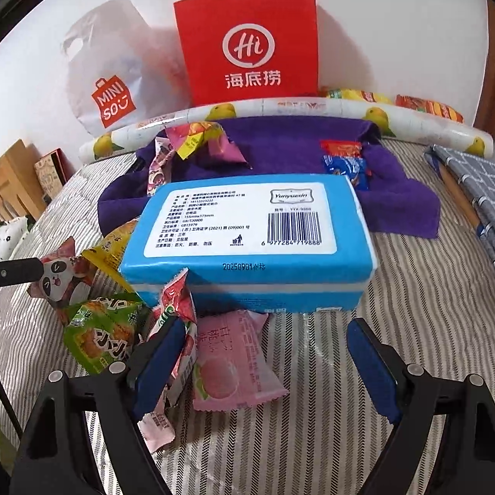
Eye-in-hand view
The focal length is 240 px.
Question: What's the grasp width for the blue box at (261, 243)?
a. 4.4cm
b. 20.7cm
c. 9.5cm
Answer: c

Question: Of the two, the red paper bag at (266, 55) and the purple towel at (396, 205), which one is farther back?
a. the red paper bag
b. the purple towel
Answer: a

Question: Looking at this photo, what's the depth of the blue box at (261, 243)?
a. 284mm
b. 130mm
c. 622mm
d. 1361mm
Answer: b

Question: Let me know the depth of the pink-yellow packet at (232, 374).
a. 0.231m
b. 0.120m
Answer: b

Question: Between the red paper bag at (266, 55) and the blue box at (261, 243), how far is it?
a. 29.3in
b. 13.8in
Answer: b

